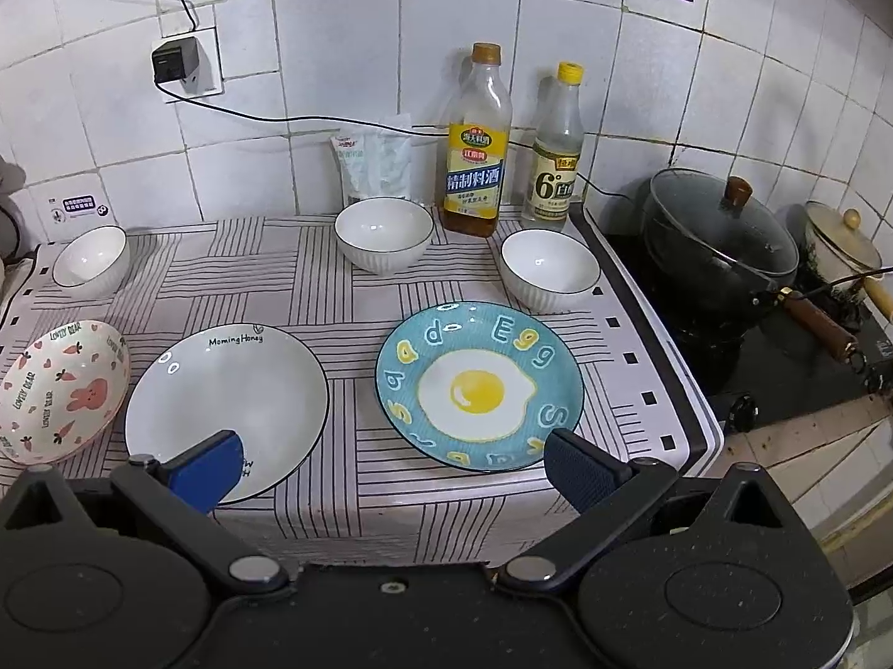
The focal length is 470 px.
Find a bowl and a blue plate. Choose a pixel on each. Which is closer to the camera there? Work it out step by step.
Bowl: pixel (383, 234), depth ≈ 60.6 cm
Blue plate: pixel (477, 382), depth ≈ 46.5 cm
Depths: 46.5 < 60.6
Answer: blue plate
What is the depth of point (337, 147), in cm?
58.3
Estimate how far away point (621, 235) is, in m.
0.757
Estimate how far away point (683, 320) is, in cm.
57.2
